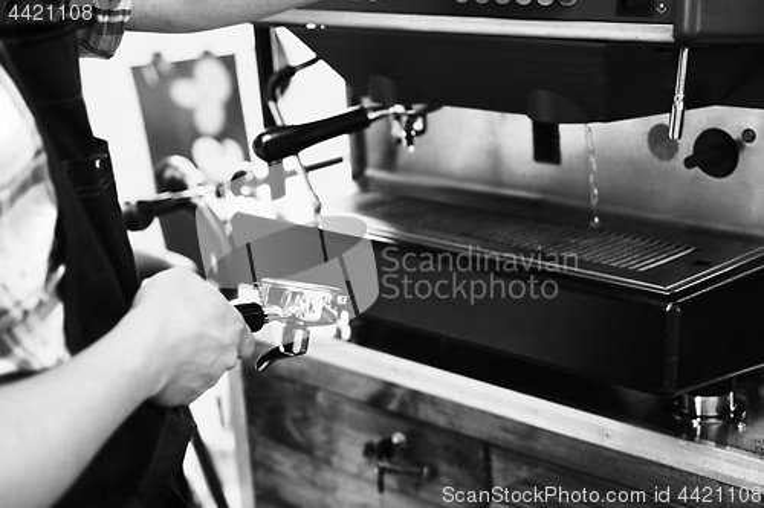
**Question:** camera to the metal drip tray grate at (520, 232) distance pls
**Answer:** Looking through the camera, the metal drip tray grate at (520, 232) is about 1.52 meters away.

